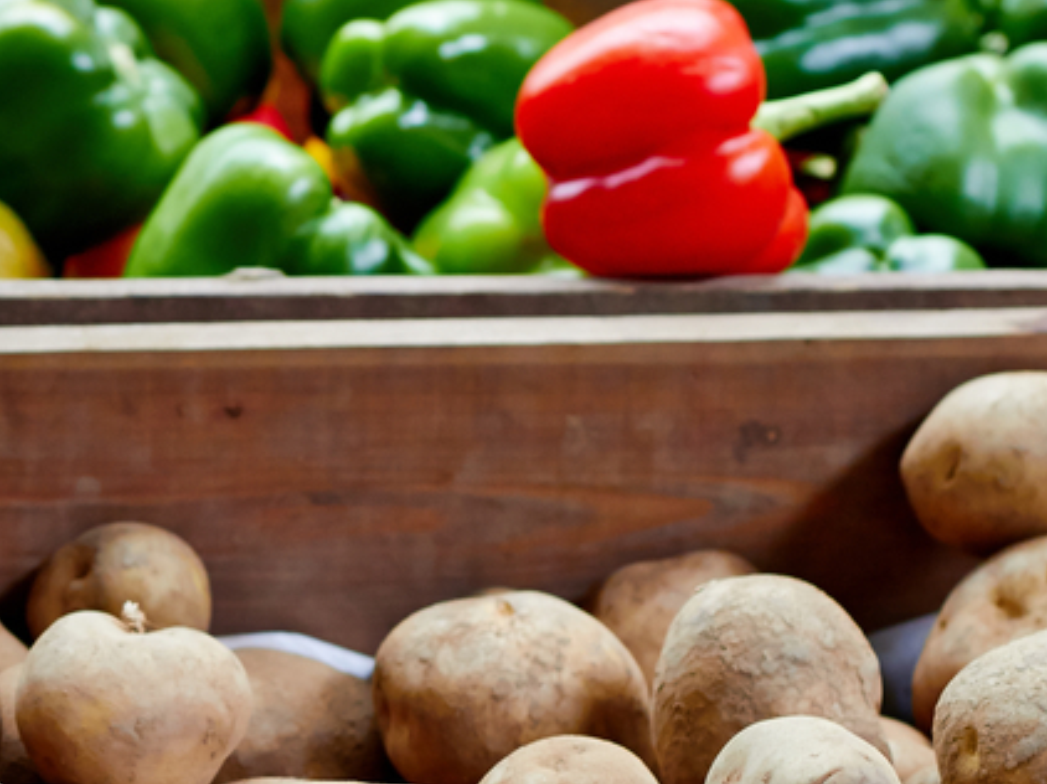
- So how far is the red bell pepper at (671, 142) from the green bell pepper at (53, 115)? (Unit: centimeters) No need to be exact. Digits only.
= 24
